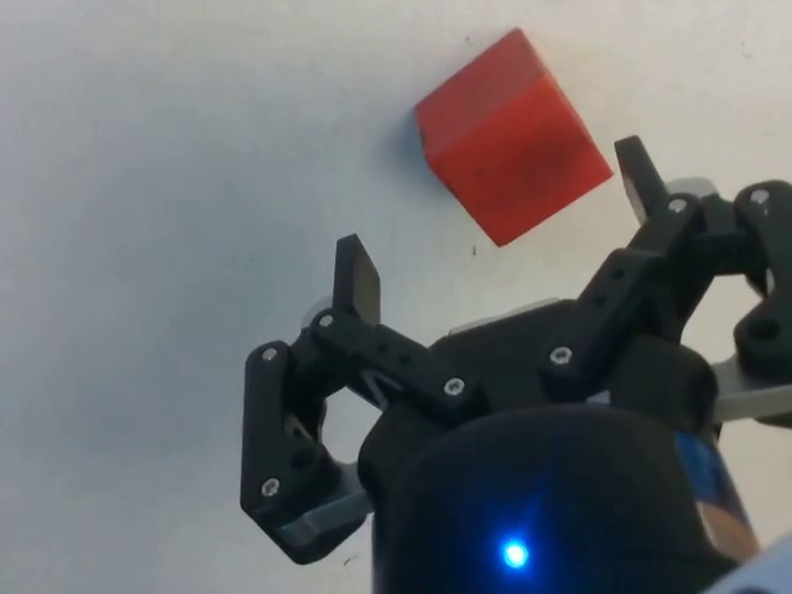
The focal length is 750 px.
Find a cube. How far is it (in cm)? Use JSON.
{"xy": [512, 137], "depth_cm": 25.5}
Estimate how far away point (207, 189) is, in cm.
32.2
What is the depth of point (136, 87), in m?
0.29
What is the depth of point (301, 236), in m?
0.34
